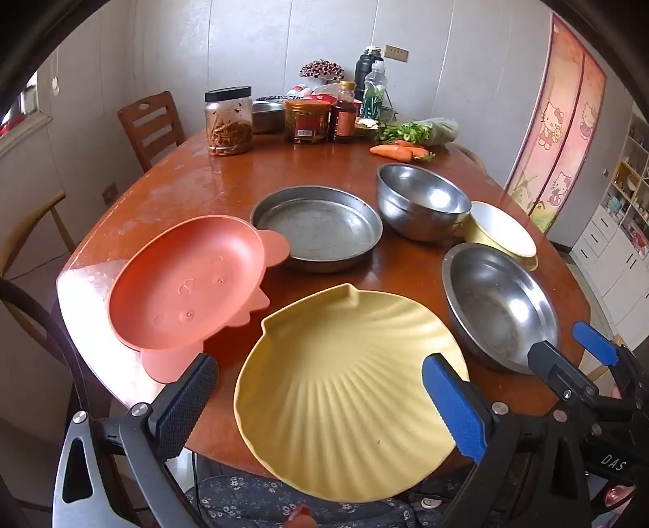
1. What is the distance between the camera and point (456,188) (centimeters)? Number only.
26.9
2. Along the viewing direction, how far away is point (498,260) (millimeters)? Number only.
218
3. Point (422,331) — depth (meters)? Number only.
0.175
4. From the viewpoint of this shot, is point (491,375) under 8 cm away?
no
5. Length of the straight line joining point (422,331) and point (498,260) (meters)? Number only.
0.135
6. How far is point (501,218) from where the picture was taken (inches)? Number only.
11.3
